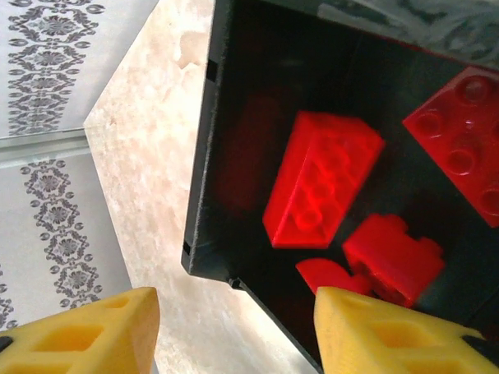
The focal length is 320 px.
If the jaws kept going straight ahead, would they pass within 0.01 metres of the black bin at <211, 144>? (Y/N)
N
The black bin at <211, 144>: how far in front of the fingers, along the direction the hand points?
0.051 metres forward.
